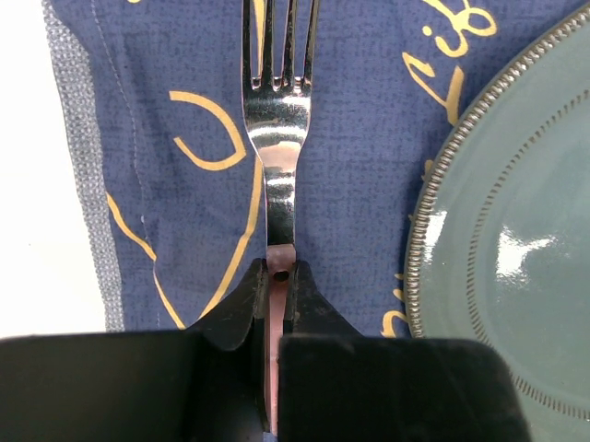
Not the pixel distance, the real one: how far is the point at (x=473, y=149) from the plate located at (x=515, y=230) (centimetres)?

4.2 centimetres

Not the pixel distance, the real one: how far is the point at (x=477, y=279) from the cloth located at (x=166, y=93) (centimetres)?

15.4 centimetres

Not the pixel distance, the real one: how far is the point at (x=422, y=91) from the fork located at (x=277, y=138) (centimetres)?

6.2 centimetres

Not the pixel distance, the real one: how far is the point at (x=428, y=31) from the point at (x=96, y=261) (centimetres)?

18.9 centimetres

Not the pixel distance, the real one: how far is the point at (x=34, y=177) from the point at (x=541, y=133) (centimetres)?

22.9 centimetres

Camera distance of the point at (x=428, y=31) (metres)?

0.134 metres

